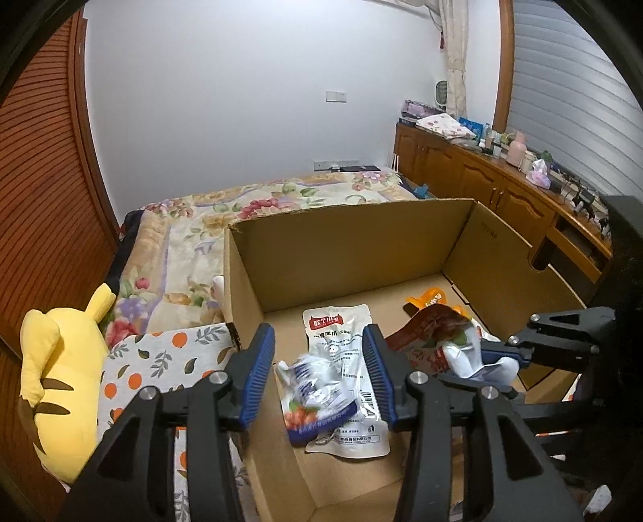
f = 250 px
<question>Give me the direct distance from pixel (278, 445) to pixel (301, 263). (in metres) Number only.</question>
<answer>0.173</answer>
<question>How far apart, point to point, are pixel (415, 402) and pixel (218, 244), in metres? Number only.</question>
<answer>0.870</answer>
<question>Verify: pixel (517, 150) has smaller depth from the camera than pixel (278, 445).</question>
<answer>No.</answer>
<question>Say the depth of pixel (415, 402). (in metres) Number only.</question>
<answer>0.069</answer>
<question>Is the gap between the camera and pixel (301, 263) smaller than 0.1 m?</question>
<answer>No.</answer>
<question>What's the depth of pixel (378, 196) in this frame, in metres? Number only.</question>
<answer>1.140</answer>
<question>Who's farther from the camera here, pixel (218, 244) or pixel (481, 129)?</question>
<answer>pixel (481, 129)</answer>
